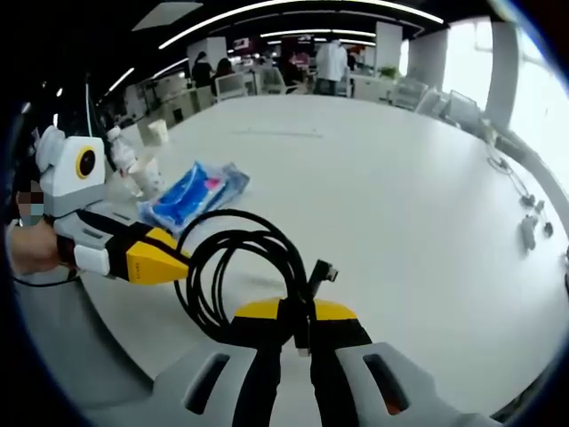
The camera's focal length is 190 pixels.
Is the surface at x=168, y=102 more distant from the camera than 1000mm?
yep

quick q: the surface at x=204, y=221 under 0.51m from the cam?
yep

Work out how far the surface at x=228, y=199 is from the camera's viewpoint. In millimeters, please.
283mm

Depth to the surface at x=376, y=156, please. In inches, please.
14.8in

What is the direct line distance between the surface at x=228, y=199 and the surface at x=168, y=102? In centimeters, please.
493.3cm

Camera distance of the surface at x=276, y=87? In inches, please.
87.7in

